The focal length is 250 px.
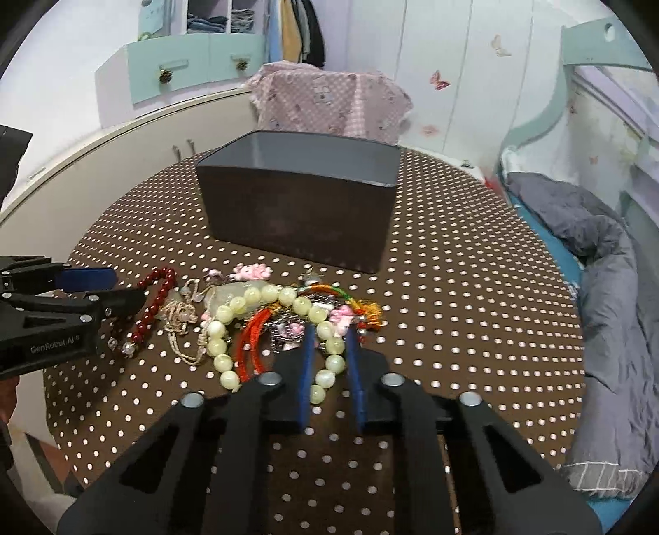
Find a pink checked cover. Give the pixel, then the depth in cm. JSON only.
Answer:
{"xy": [330, 103], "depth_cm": 86.1}

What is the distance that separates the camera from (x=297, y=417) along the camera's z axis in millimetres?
62

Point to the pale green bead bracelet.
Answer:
[325, 371]

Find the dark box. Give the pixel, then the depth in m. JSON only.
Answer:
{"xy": [301, 218], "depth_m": 0.161}

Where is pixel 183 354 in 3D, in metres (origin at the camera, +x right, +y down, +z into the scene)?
(-0.082, 0.048, 0.121)

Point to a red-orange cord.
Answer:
(251, 342)

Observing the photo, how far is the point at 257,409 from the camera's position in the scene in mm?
61

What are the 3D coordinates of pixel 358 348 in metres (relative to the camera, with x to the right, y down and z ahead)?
(0.012, 0.032, 0.097)

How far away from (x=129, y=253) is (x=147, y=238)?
0.96 inches

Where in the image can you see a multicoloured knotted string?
[355,305]

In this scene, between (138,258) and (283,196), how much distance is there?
143 mm

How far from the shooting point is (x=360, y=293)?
16.4 centimetres

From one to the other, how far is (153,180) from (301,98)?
0.846 metres

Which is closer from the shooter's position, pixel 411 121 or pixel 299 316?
pixel 299 316

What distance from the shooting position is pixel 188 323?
0.456 ft

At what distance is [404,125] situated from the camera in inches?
55.63

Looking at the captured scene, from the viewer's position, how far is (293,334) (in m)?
0.128

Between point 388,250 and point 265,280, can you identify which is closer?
point 265,280

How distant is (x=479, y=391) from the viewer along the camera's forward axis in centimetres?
11.4

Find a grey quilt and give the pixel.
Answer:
(610, 264)

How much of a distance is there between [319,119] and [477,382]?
1.058m

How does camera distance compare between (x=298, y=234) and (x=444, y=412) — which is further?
(x=298, y=234)

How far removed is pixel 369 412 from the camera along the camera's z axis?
6.4 cm
